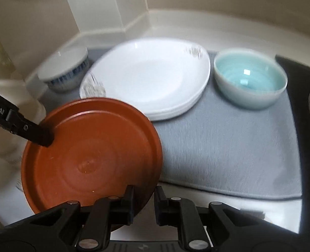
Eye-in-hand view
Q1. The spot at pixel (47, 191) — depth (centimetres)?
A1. 14.4

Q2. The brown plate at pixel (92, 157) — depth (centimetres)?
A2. 16.5

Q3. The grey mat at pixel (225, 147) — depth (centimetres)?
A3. 22.1

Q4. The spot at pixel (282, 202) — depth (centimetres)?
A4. 16.2

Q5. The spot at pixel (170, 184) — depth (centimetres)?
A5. 20.4

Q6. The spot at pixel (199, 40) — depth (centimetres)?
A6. 41.9

